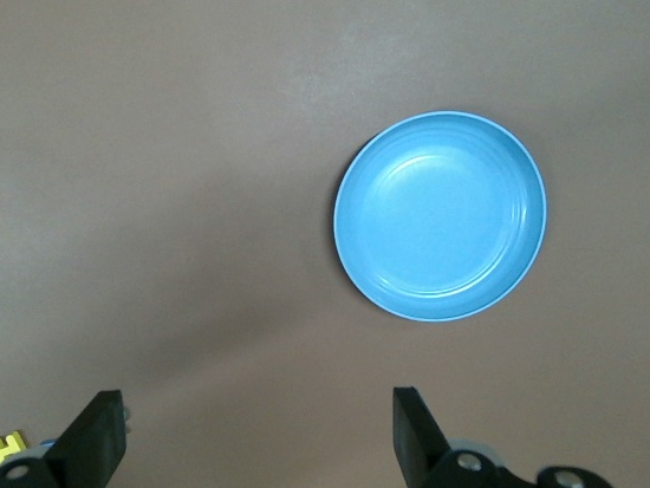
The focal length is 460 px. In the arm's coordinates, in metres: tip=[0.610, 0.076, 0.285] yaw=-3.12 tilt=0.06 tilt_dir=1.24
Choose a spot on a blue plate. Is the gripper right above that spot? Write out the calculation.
Blue plate: pixel (441, 208)
Spot straight below the gripper: (281, 239)
Error right in the picture ≈ 0.154 m
Error up in the picture ≈ 0.030 m
Picture right, in the arm's axes = (cos(yaw), sin(yaw)) = (cos(-3.12), sin(-3.12)) = (-1.000, -0.022)
Picture up, in the arm's axes = (-sin(yaw), cos(yaw)) = (0.022, -1.000)
Move = error right × picture right + error up × picture up = 0.154 × (-1.000, -0.022) + 0.030 × (0.022, -1.000) = (-0.153, -0.033) m
Goal = tip + move = (0.610, 0.076) + (-0.153, -0.033) = (0.457, 0.043) m
Distance to move = √((-0.153)² + (-0.033)²) = 0.157 m
Lined up (within 0.02 m)? 0.157 ≥ 0.02, so no
